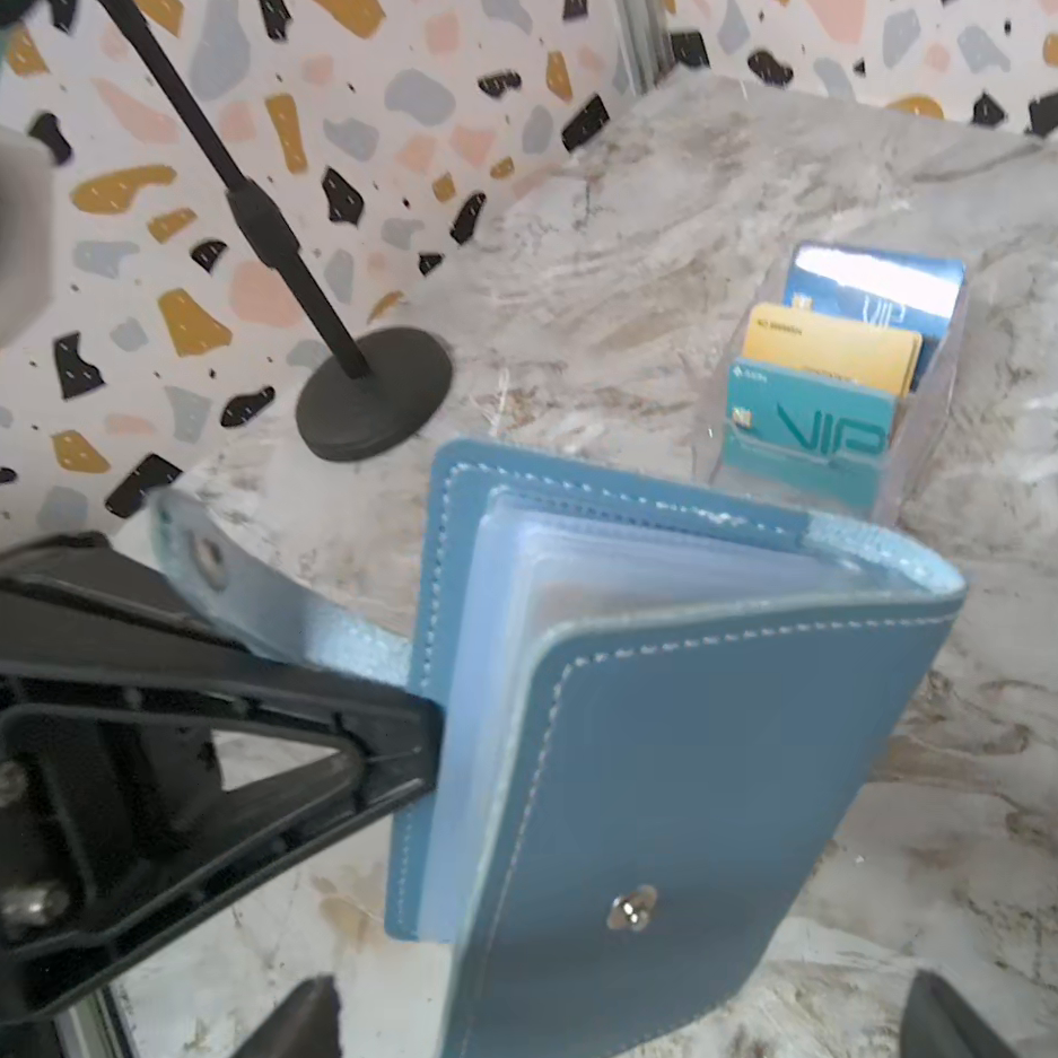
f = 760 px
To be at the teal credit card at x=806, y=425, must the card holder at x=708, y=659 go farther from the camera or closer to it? farther
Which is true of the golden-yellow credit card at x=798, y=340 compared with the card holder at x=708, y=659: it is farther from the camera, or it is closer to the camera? farther
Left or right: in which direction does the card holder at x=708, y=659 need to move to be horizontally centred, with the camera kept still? left
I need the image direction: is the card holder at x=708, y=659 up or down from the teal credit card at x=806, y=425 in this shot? down
